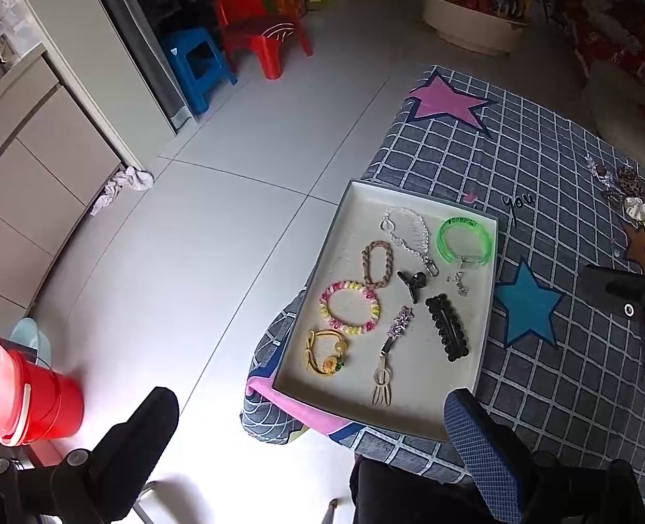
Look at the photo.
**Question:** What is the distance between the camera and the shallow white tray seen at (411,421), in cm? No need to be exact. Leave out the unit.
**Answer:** 31

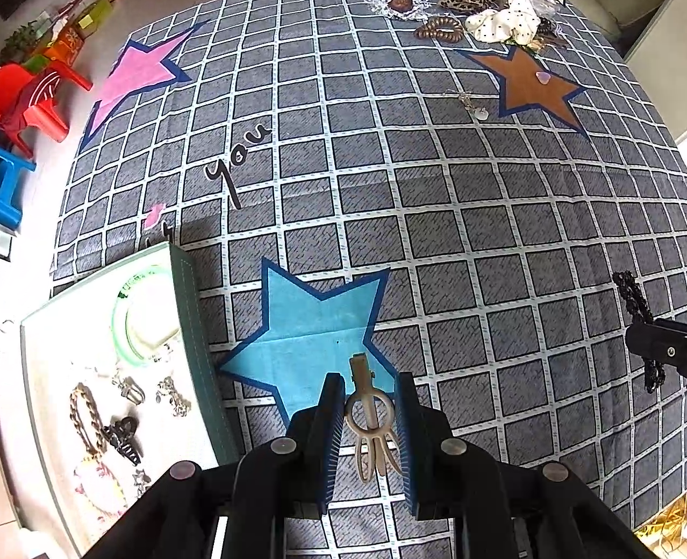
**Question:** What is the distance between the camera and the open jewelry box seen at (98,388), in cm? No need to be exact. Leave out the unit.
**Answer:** 21

